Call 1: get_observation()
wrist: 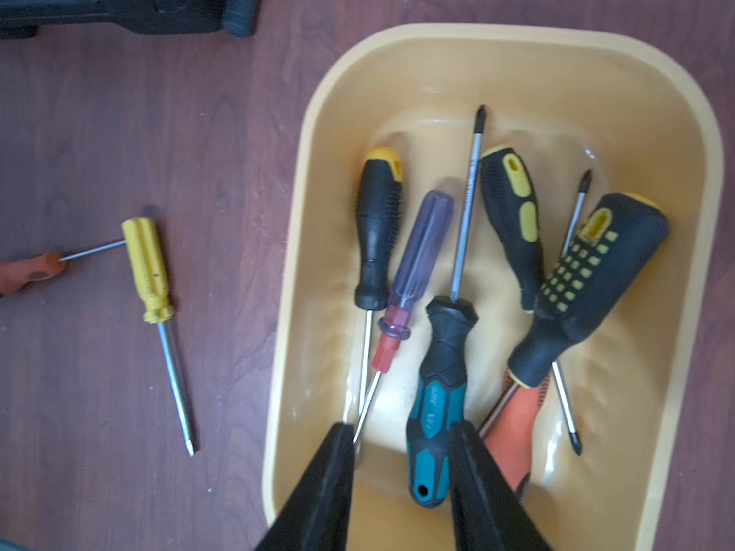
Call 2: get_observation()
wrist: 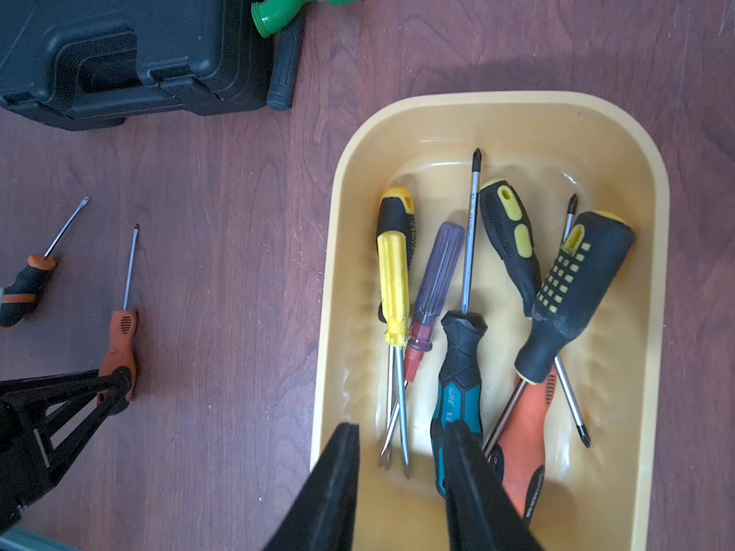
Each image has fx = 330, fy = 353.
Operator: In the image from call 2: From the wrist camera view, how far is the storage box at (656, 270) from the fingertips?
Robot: around 0.133 metres
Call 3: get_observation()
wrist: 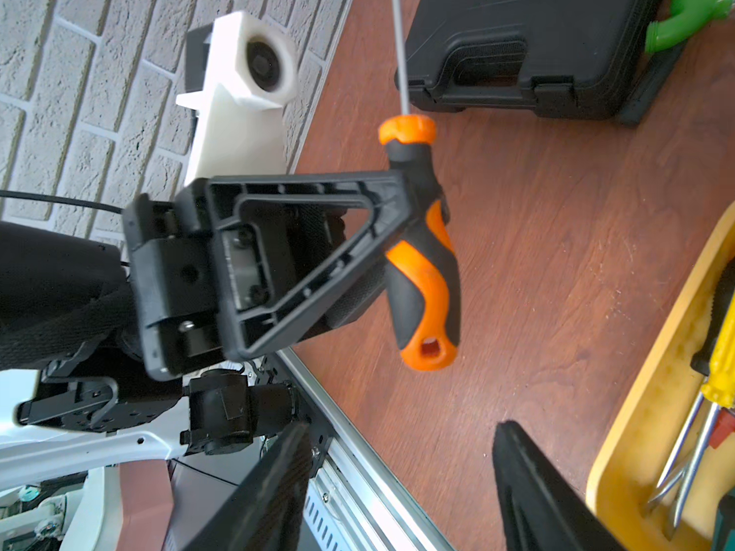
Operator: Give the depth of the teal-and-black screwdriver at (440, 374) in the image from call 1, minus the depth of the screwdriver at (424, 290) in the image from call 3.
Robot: 0.063 metres
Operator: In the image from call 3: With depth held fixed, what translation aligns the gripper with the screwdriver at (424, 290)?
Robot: 0.006 metres right, 0.027 metres up
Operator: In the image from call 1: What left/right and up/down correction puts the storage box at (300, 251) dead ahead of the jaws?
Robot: 0.048 metres left, 0.022 metres up
